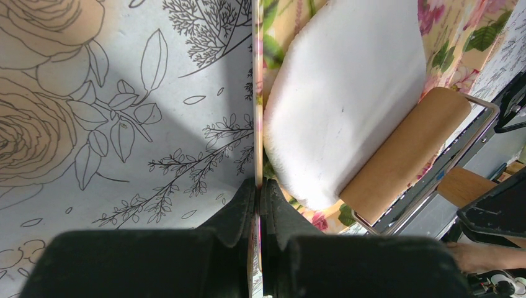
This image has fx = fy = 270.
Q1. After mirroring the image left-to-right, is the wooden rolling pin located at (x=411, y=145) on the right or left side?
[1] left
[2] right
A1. [1]

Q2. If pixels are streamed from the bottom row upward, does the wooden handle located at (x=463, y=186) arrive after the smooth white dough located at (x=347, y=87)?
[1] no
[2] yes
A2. [1]

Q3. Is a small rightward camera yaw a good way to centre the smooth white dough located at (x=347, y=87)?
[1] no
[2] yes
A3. [2]

